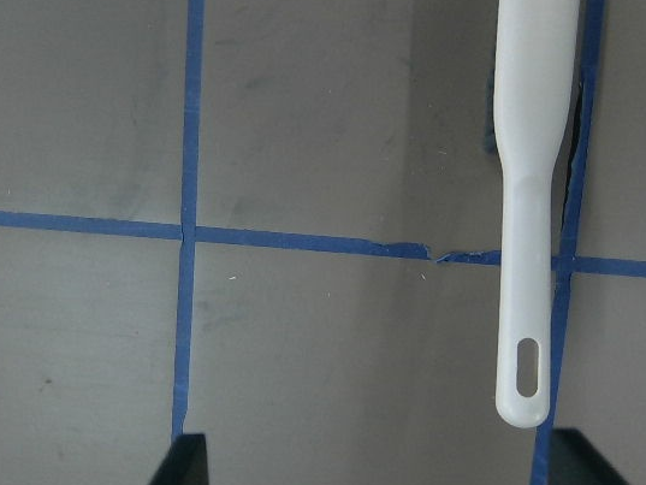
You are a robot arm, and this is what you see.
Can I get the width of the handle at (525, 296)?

~2.3 centimetres

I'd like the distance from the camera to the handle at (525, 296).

~27.1 centimetres

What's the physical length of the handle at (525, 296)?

~12.2 centimetres

